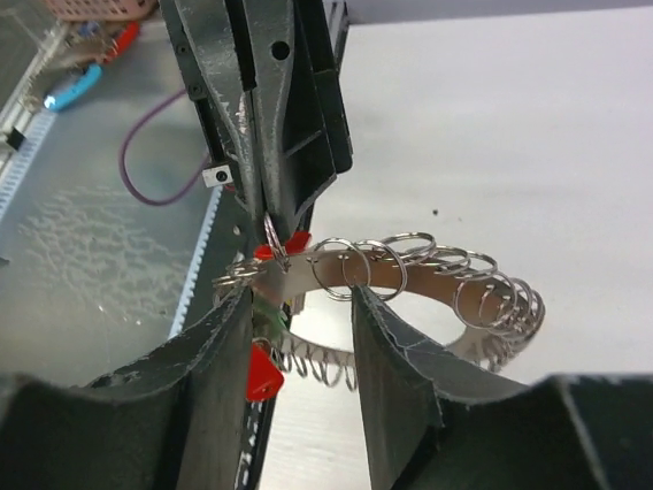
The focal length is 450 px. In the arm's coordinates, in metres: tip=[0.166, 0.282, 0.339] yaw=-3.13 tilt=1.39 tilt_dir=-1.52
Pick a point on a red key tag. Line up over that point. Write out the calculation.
Red key tag: pixel (299, 242)
Going straight down, the gripper lands at: (371, 420)
Error right in the image ≈ -0.004 m
Error up in the image ≈ 0.027 m
Image right, in the arm's axes = (cos(yaw), sin(yaw)) = (cos(-3.13), sin(-3.13)) = (-1.000, -0.012)
Image up, in the arm's axes = (-sin(yaw), cos(yaw)) = (0.012, -1.000)
Move = error right × image right + error up × image up = -0.004 × (-1.000, -0.012) + 0.027 × (0.012, -1.000) = (0.004, -0.027) m
Goal = tip + move = (0.166, 0.282) + (0.004, -0.027) = (0.170, 0.255) m
Distance to move = √(0.004² + (-0.027)²) = 0.027 m
Lined up before moving (within 0.02 m)? 0.027 ≥ 0.02, so no
